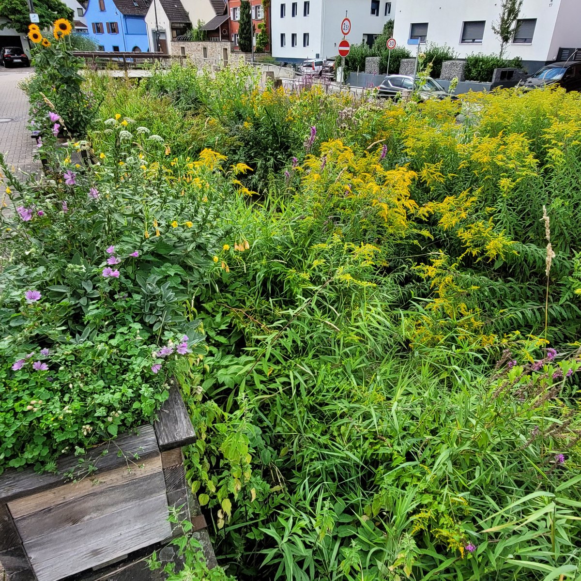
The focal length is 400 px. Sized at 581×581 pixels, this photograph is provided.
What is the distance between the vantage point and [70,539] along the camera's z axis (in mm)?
1515

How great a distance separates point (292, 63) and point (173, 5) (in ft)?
70.7

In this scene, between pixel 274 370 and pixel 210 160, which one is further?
pixel 210 160

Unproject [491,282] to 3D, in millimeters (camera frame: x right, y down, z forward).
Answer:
(1741, -65, 3510)

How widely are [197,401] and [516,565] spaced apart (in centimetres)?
150

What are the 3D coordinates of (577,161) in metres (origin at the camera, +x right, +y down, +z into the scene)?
(2.87, -1.28, 4.04)

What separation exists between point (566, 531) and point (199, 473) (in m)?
1.55

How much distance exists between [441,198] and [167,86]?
7345mm

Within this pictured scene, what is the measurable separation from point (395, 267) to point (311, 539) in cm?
282

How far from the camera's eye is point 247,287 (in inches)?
115

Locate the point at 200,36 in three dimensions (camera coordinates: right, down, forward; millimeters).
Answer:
(-9426, -26703, 42469)

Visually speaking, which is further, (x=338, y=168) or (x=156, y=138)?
(x=338, y=168)

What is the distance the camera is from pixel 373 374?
8.21 feet

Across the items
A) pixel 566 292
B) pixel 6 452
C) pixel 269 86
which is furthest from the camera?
pixel 269 86

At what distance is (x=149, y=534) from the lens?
167 centimetres

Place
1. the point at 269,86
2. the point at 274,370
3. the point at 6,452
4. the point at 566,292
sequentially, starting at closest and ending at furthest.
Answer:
the point at 6,452, the point at 274,370, the point at 566,292, the point at 269,86

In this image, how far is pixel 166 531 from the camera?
1.70 metres

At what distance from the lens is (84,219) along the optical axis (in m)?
2.00

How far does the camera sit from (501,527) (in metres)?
1.39

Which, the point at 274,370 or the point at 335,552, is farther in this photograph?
the point at 274,370

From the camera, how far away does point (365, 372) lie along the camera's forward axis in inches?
102

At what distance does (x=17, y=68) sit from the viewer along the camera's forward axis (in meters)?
33.4

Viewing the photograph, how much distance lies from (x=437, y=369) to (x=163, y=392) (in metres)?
1.91
